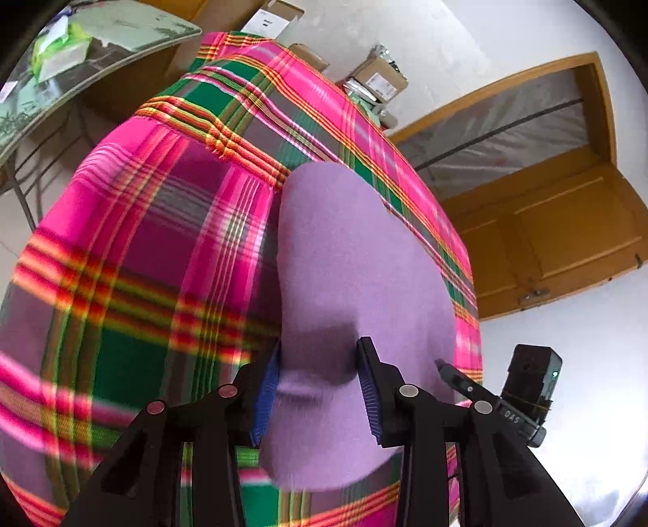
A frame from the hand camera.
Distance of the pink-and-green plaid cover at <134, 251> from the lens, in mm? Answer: 100
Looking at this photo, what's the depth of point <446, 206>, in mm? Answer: 1727
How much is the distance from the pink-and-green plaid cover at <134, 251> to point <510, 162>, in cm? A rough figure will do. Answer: 208
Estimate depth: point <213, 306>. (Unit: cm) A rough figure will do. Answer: 13
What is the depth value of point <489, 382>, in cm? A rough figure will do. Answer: 112
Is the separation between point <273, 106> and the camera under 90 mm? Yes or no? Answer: No.
